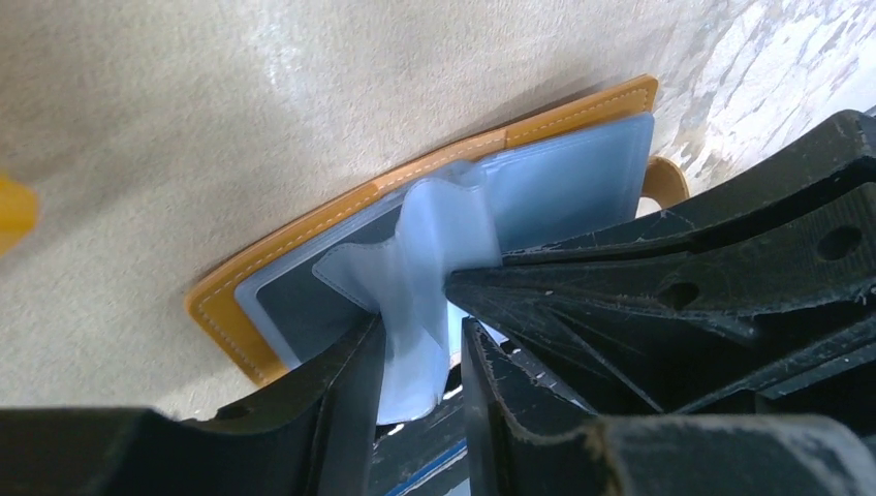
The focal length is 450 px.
How far would the fingers have to move in a straight line to touch the tan-orange leather-like card holder at (625, 100)? [centimeters] Digits only.
10.2
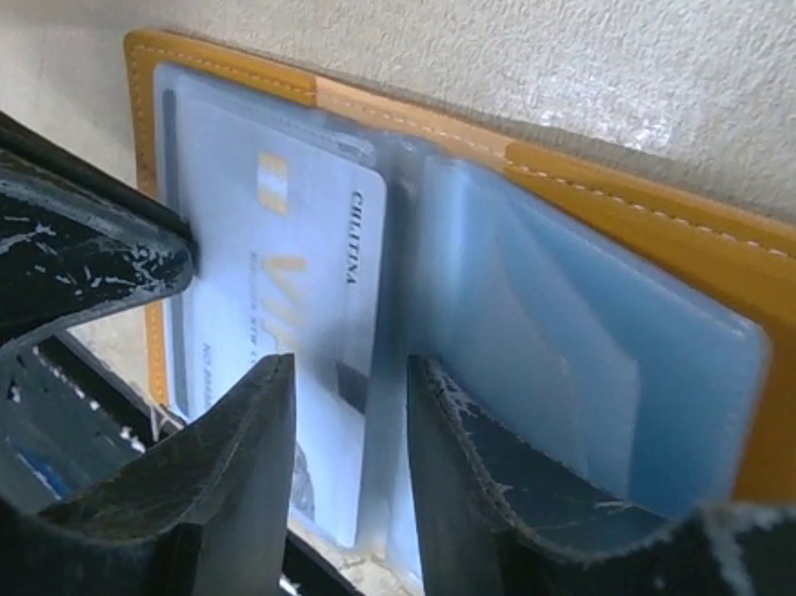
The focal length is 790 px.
How far would the fingers have to move in a straight line to touch the credit card? [centimeters] Digits only.
3.5
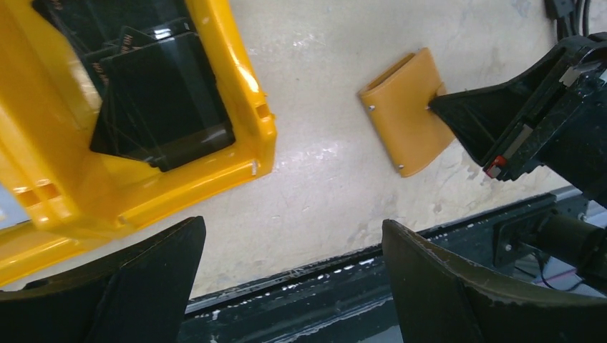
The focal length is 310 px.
How far would the fingers have to move in a straight line to touch the yellow tray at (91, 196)? [centimeters] Digits only.
12.0
